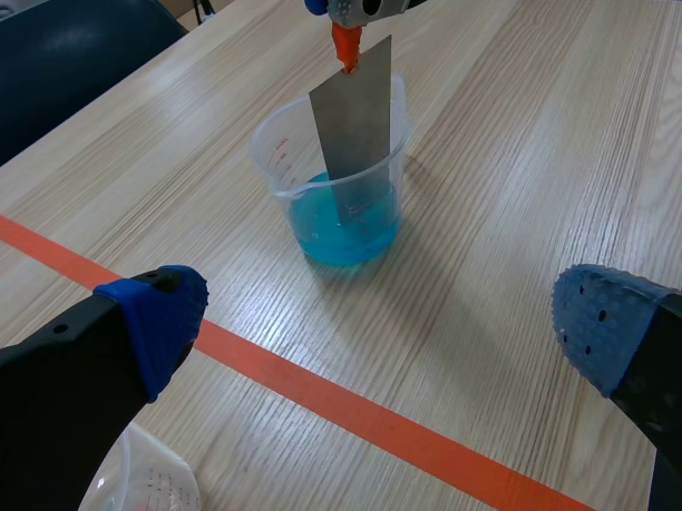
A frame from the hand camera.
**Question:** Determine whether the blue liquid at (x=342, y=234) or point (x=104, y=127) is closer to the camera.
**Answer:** It's the blue liquid at (x=342, y=234).

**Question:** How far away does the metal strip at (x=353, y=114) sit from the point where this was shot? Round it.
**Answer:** The metal strip at (x=353, y=114) sits about 23 centimetres away.

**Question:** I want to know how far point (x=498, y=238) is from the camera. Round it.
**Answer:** About 29 centimetres.

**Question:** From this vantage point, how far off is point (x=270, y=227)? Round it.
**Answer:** Roughly 34 centimetres from the viewpoint.

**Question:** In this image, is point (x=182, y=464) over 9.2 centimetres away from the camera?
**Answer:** Yes

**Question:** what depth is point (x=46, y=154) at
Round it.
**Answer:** 46 centimetres or so.

